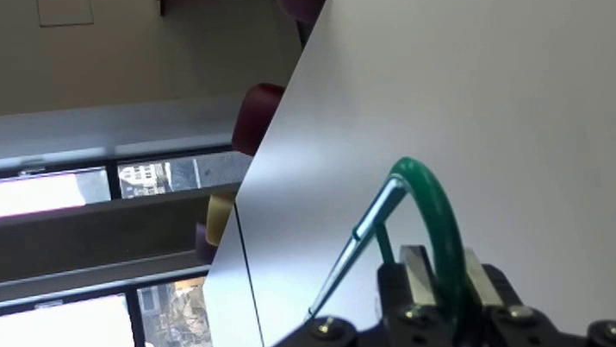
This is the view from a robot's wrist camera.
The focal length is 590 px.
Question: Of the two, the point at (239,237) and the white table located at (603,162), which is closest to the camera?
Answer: the white table located at (603,162)

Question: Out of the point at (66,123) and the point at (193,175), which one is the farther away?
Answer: the point at (193,175)

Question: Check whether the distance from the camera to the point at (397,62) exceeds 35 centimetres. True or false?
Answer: true

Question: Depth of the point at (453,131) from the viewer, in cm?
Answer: 53 centimetres

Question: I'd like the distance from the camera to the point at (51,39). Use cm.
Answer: 300 centimetres

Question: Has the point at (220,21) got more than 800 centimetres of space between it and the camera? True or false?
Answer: false

